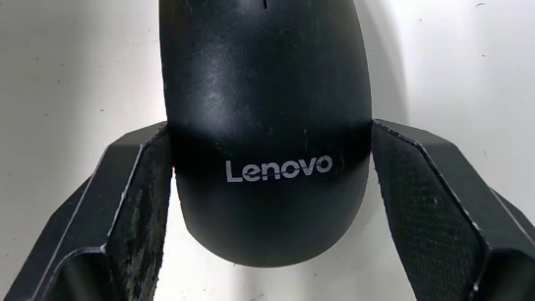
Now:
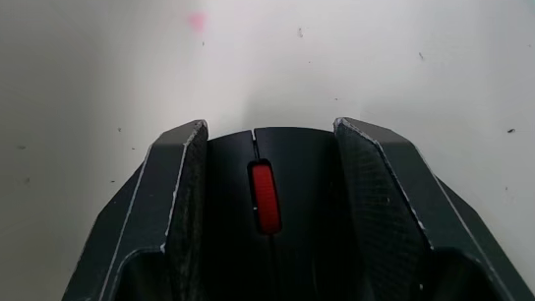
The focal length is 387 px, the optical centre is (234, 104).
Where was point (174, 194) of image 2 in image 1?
on the gripper
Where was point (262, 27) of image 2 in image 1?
out of view
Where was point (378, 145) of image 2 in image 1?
on the gripper
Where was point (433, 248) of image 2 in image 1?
on the gripper
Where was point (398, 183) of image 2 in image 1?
on the gripper
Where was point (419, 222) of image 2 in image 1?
on the gripper
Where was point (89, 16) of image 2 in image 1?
out of view
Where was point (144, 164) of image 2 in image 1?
on the gripper
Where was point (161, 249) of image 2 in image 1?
on the gripper
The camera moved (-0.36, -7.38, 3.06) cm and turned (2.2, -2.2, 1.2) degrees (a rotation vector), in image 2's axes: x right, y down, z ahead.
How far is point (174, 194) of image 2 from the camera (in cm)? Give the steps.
In image 1: it moves with the camera, so can't triangulate
Depth ≈ 6.4 cm
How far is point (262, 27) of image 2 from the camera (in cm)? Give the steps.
In image 1: out of view, so can't triangulate
Depth ≈ 12.4 cm
